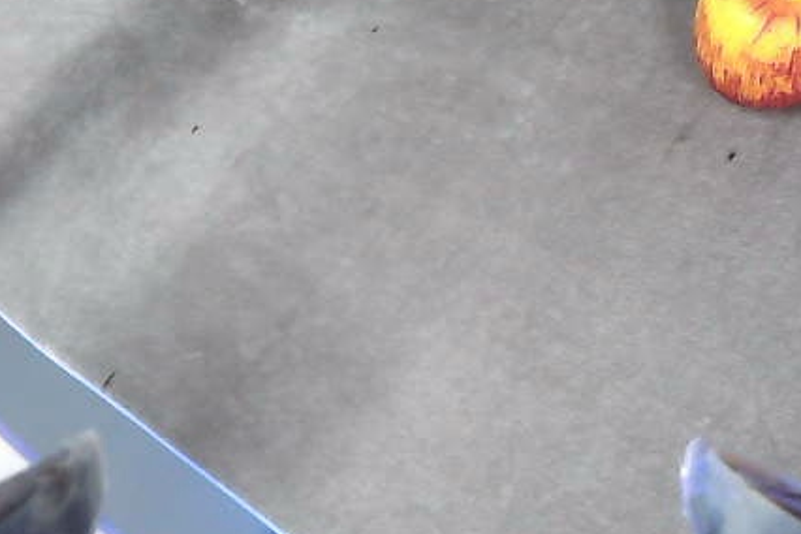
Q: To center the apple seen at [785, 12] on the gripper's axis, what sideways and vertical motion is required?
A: Right by 6.0 inches / up by 2.2 inches
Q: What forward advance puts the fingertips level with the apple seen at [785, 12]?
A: 9.5 inches
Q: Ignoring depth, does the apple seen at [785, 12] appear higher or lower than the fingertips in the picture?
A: Higher
